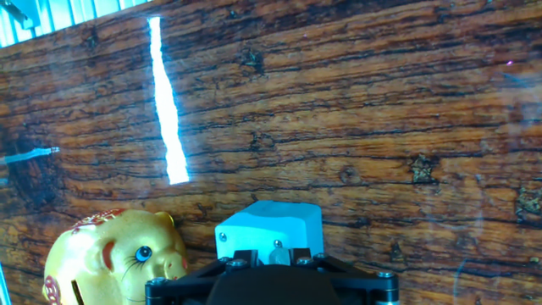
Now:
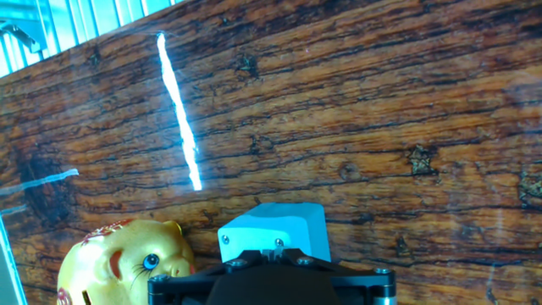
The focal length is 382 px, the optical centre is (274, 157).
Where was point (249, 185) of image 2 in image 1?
[246, 182]
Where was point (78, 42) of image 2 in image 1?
[74, 22]
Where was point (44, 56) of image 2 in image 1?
[37, 33]
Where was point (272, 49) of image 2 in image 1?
[280, 46]
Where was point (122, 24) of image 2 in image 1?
[123, 8]
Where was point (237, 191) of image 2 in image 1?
[234, 187]
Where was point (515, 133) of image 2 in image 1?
[517, 149]
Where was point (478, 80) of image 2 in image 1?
[486, 94]
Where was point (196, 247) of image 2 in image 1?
[187, 240]
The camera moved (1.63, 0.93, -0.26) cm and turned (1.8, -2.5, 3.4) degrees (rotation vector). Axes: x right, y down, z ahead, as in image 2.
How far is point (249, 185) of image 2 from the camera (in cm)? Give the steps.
Same point in image 1: (246, 182)
Lens distortion: small
With the camera's turn undone = (246, 182) rotated by (-1.8, 2.5, -3.4) degrees = (265, 195)
Disparity in x = 265 − 249 = 16 px
Pixels from centre = 265 − 274 = -9 px
Depth = (focal length × move right − pixels from centre × move ahead) / disparity = (382 × 1.63 − (-9) × (-0.26)) / 16 = (622.66 − 2.34) / 16 = 620.32 / 16 = 38.8 cm
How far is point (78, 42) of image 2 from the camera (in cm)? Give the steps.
Same point in image 1: (74, 22)
Lens distortion: small
With the camera's turn undone = (74, 22) rotated by (-1.8, 2.5, -3.4) degrees = (90, 49)
Disparity in x = 90 − 78 = 12 px
Pixels from centre = 90 − 274 = -184 px
Depth = (focal length × move right − pixels from centre × move ahead) / disparity = (382 × 1.63 − (-184) × (-0.26)) / 12 = (622.66 − 47.84) / 12 = 574.82 / 12 = 47.9 cm
